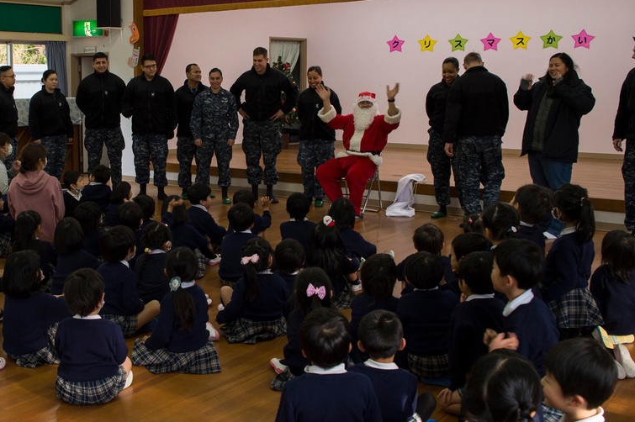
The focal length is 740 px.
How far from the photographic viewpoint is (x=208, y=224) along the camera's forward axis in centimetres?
532

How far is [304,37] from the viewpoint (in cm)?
1236

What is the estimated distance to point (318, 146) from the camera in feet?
25.5

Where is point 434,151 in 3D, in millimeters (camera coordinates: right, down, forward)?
(1136, -576, 7311)

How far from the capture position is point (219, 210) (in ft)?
25.0

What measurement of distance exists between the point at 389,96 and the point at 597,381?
512cm

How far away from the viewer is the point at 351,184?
713 cm

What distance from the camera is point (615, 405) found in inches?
133

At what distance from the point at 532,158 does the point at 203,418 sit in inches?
173

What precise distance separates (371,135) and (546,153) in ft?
5.50

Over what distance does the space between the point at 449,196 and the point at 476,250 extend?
3928 mm

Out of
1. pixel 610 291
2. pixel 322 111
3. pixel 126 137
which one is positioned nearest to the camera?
pixel 610 291

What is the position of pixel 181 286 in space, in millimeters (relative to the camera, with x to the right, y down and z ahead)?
(-653, 361, 3526)

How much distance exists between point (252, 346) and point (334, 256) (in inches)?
26.3

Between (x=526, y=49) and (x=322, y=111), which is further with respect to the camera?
(x=526, y=49)

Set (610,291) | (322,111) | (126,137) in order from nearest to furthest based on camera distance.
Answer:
(610,291) < (322,111) < (126,137)

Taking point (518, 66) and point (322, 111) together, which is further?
point (518, 66)

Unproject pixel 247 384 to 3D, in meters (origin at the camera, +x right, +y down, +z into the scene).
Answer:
(-0.33, 0.82, 3.49)

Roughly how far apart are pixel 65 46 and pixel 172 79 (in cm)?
166

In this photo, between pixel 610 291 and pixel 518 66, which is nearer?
pixel 610 291

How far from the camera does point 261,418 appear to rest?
10.3 feet

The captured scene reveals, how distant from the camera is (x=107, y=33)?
9.84 m

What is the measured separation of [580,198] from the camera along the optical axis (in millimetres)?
3788
